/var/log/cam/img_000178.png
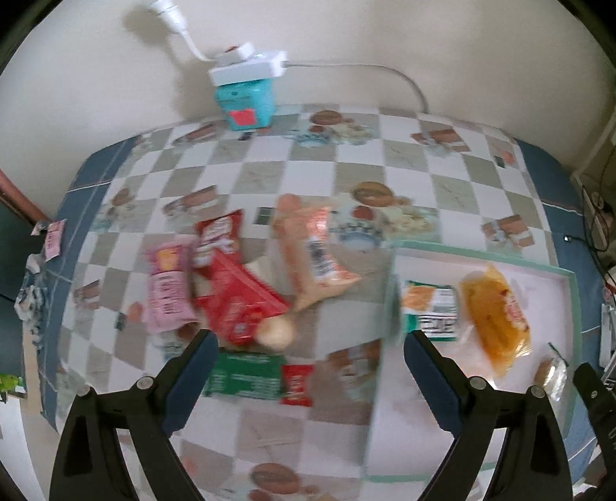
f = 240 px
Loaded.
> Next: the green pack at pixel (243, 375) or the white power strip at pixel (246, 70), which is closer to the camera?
The green pack.
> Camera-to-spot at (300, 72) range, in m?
~0.33 metres.
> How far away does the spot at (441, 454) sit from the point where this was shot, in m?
~0.15 metres.
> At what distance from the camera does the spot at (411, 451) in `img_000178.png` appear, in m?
~0.16 metres.
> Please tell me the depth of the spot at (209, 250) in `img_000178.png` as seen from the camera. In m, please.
~0.23 metres.
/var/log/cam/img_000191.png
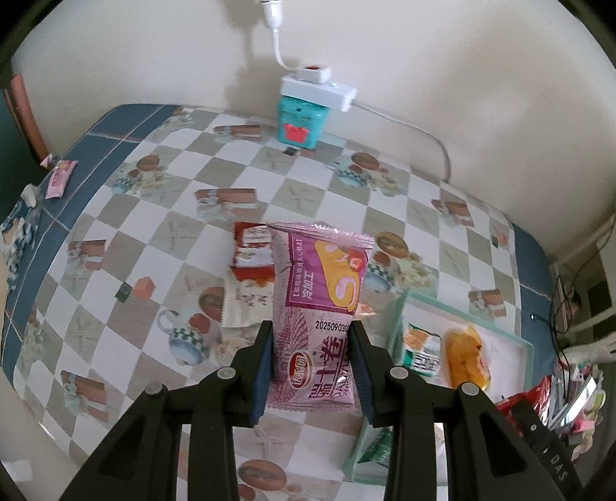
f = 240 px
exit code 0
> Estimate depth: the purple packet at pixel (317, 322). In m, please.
~0.10 metres.
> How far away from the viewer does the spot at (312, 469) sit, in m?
~0.18 metres.
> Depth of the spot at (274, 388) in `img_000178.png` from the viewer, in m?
~0.18 metres.
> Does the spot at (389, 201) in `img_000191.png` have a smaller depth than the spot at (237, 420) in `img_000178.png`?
No.
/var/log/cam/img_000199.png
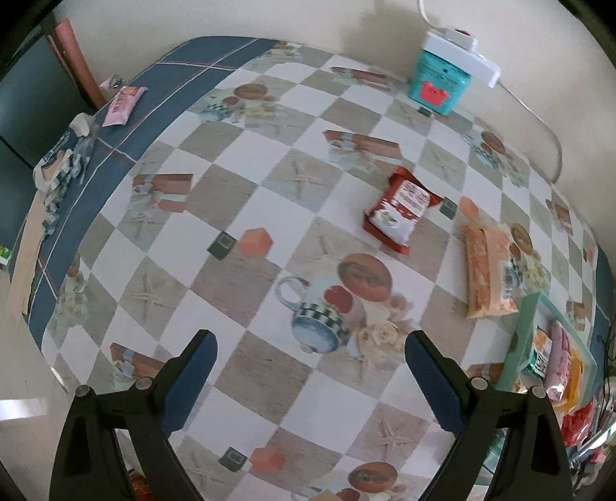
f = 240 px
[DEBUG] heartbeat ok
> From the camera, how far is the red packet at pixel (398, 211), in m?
~0.21 metres.
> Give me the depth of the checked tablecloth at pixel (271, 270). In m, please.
~0.21 metres.
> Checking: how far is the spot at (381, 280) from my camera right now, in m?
~0.21 metres.
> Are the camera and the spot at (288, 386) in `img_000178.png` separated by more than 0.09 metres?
Yes.
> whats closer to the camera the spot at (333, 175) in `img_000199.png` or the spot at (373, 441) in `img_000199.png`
The spot at (373, 441) in `img_000199.png`.
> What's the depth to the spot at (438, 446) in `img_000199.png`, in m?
~0.16 metres.
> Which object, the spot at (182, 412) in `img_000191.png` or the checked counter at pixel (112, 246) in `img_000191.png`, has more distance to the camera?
The checked counter at pixel (112, 246) in `img_000191.png`.
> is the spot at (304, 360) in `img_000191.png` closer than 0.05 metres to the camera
No.
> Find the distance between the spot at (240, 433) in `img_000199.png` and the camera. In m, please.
~0.16 metres.
